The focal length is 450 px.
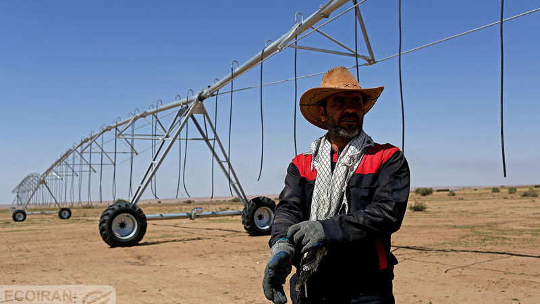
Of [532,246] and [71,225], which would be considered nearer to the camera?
[532,246]

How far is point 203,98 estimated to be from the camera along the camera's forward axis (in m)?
13.4

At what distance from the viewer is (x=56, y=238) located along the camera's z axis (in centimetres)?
1428

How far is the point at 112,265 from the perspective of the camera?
8594 millimetres

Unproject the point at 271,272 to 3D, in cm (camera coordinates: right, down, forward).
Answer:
(0, 52, 198)

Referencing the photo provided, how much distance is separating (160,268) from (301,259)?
665 cm

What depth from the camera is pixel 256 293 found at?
6.08 meters

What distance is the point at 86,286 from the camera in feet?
22.1

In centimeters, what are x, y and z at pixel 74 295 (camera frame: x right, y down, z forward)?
(-263, 193, 612)

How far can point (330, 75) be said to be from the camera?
2504mm

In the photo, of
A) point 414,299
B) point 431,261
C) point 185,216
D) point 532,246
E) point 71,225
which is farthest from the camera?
point 71,225

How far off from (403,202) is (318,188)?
0.43 meters

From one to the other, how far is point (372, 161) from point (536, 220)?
1656cm

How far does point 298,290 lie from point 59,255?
368 inches

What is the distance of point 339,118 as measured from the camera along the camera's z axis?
240cm

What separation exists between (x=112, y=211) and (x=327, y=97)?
944 centimetres

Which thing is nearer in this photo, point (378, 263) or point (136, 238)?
point (378, 263)

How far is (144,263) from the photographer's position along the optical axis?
8.70 m

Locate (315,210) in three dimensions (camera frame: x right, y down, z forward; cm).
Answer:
(23, 29, 229)

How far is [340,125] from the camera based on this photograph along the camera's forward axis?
2391mm

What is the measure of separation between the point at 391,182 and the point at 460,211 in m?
23.3

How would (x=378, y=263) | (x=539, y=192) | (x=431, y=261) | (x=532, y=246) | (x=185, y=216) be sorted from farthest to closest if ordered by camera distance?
(x=539, y=192) → (x=185, y=216) → (x=532, y=246) → (x=431, y=261) → (x=378, y=263)

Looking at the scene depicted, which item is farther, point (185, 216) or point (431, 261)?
point (185, 216)
